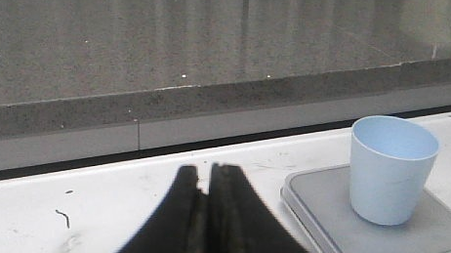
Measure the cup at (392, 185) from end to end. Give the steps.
True span ≈ 10.1 cm
Opposite edges: (391, 225), (396, 118)
Apparent span = √((396 − 391)² + (225 − 118)²) = 107 px
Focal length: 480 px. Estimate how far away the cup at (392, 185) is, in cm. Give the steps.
Depth = focal length × true span / apparent span = 480 × 10.1 / 107 = 45.3 cm
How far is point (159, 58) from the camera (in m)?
0.669
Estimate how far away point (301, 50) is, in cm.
71.4
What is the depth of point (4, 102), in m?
0.537
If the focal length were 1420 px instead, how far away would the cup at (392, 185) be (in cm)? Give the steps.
Depth = focal length × true span / apparent span = 1420 × 10.1 / 107 = 134.0 cm
